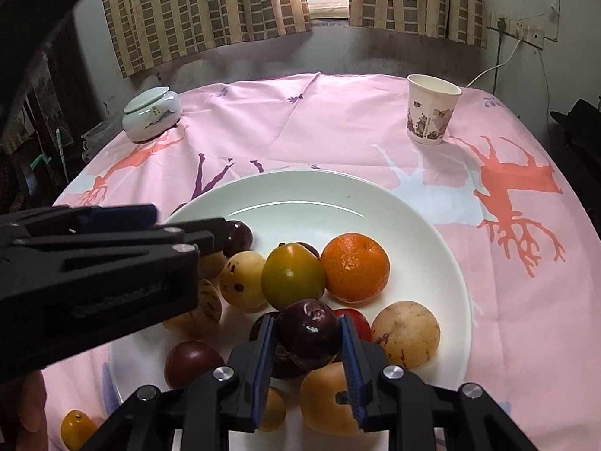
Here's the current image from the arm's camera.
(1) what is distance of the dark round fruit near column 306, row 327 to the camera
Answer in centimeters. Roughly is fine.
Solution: 11 centimeters.
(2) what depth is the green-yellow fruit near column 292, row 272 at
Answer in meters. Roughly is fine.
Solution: 0.15 meters.
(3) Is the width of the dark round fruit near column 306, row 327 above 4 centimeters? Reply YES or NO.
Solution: NO.
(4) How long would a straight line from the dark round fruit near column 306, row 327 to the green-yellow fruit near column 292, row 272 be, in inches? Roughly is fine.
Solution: 2 inches.
